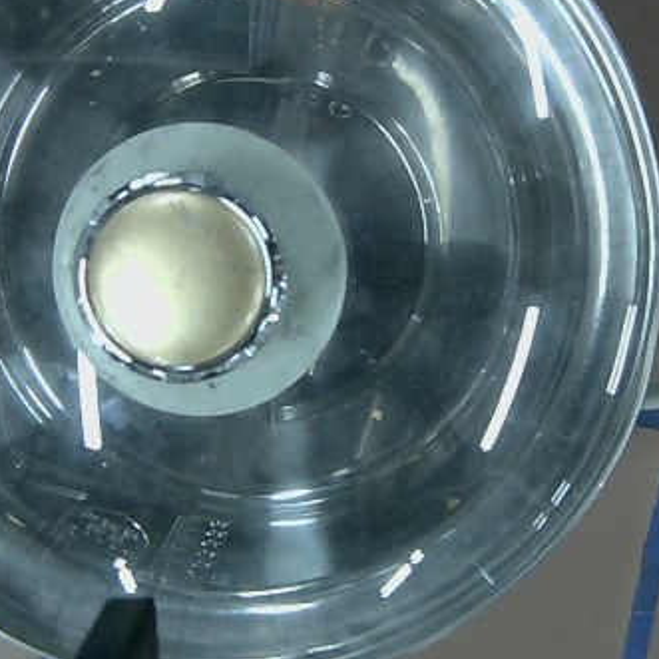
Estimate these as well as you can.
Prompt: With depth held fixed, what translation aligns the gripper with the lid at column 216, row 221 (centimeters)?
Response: Jog 4.3 centimetres to the left and 6.7 centimetres up.

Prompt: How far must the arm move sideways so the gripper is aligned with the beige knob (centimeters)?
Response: It's 5.1 centimetres to the left.

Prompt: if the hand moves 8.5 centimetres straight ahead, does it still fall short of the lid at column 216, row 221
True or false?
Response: false

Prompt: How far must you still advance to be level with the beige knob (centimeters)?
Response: 3.6 centimetres.

